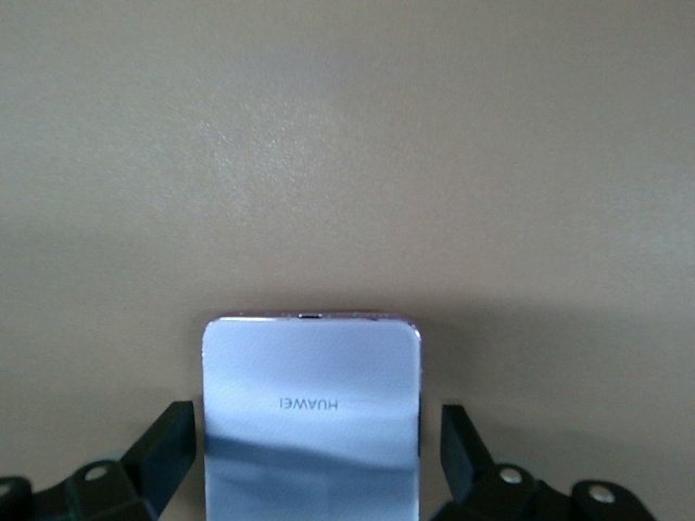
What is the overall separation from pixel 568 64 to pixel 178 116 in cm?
14.4

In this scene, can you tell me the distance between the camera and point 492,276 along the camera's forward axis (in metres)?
0.15

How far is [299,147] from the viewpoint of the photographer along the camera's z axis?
6.03 inches

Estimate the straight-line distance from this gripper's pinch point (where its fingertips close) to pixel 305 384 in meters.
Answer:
0.03

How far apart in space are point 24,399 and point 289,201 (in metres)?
0.12

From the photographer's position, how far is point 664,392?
0.510ft

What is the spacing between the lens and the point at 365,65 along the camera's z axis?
152mm

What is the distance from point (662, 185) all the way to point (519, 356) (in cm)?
8.2

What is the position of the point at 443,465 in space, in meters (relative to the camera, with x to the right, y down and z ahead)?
(0.032, 0.069, 0.143)

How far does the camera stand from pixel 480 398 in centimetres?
15.6

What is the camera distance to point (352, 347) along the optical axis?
0.14m

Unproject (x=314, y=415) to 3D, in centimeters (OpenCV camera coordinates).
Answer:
(-1.2, 5.2, 14.2)

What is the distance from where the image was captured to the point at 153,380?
0.16 meters

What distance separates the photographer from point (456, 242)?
0.506 feet

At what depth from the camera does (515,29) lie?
15.2cm

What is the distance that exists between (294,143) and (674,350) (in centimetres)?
16.0

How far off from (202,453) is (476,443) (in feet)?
0.33

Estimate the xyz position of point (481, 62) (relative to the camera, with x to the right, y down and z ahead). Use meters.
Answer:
(0.048, -0.073, 0.152)

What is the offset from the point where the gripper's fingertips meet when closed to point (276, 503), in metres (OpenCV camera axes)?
(-0.014, 0.023, -0.021)

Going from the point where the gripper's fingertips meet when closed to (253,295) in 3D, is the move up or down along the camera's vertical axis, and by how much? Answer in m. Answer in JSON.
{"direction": "up", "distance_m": 0.047}

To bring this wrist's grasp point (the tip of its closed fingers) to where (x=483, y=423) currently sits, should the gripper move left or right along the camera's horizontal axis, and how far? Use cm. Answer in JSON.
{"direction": "right", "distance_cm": 6.1}
